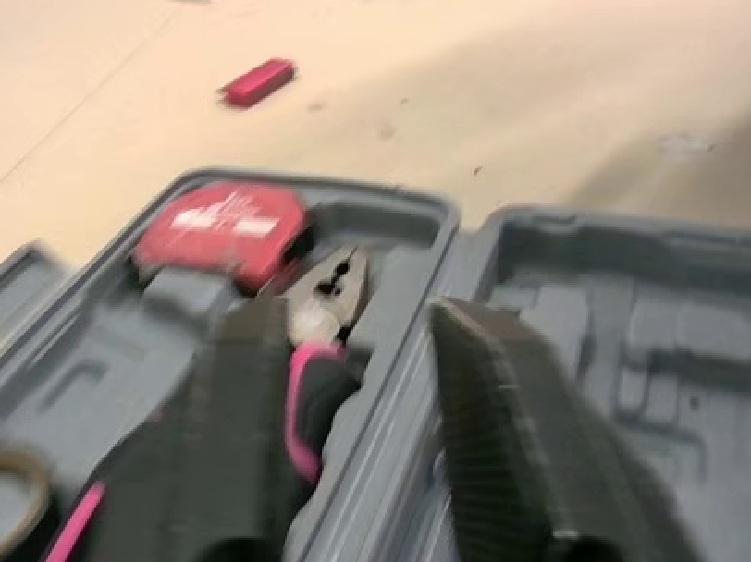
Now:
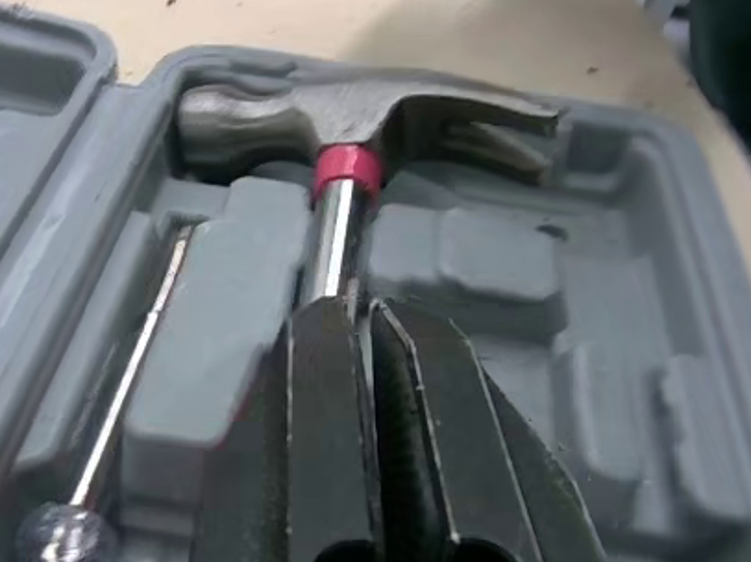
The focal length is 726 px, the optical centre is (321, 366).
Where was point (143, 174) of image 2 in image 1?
[485, 285]
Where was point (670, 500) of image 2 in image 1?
out of view
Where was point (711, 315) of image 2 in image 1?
out of view
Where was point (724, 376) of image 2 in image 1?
out of view
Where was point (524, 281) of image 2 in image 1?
[734, 349]
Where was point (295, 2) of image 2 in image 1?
[566, 166]
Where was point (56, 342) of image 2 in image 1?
hidden
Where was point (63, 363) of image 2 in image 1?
hidden
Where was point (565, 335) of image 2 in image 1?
out of view
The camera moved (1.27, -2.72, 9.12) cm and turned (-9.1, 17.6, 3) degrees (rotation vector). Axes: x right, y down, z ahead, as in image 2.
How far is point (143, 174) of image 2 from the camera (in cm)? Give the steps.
In image 1: (485, 285)
Lens distortion: small
With the camera's turn undone = (485, 285) rotated by (9.1, -17.6, -3) degrees = (253, 164)
Parallax in x = 253 - 143 = 110 px
Pixels from centre = 253 - 321 = -68 px
Depth = (focal length * move right - pixels from centre * move ahead) / parallax = (726 * 1.27 - (-68) * 9.12) / 110 = (922.02 - (-620.16)) / 110 = 1542.18 / 110 = 14.0 cm
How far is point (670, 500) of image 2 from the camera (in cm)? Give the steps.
In image 1: out of view, so can't triangulate
Depth by eye ≈ 10.9 cm
